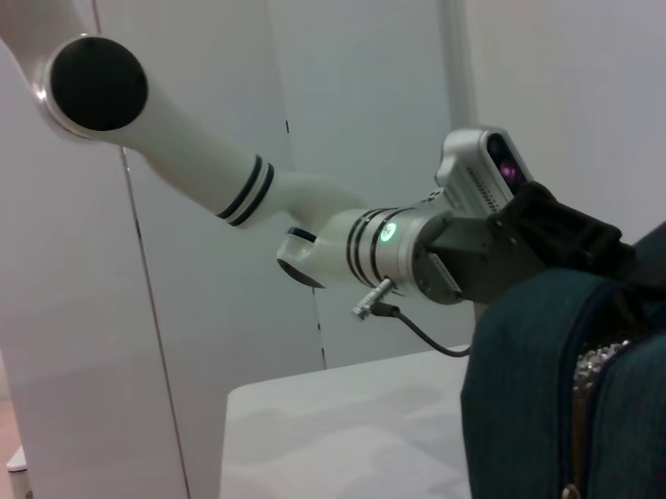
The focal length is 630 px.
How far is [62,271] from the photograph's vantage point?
1557 millimetres

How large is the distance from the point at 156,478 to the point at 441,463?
1.352m

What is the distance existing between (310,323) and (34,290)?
2.232ft

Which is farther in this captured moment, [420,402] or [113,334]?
[113,334]

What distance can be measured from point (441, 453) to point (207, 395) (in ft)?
3.995

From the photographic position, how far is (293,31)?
1504 mm

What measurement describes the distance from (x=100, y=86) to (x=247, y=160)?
0.410 ft

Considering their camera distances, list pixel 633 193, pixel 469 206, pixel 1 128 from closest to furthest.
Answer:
1. pixel 469 206
2. pixel 633 193
3. pixel 1 128

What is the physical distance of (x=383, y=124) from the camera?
153.1cm

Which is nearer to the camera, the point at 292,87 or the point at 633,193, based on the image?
the point at 633,193

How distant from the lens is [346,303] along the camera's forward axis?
1.640m

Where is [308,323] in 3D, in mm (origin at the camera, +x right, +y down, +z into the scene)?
(-82, 189, 1639)

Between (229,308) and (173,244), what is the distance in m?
0.214

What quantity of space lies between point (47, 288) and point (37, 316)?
0.074 meters

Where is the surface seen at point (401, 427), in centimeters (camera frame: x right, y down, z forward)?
(5.6, 16.4, 58.6)

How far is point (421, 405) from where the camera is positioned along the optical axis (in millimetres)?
628

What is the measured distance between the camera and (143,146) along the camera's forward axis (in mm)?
474

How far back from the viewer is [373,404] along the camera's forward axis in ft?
2.113

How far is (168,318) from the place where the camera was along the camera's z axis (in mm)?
1603

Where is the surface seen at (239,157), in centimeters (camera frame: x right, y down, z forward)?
(-8.2, -7.7, 51.4)

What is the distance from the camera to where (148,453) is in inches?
65.05

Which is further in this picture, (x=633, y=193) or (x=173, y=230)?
(x=173, y=230)

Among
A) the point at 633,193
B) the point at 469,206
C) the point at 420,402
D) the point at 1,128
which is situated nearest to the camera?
the point at 469,206
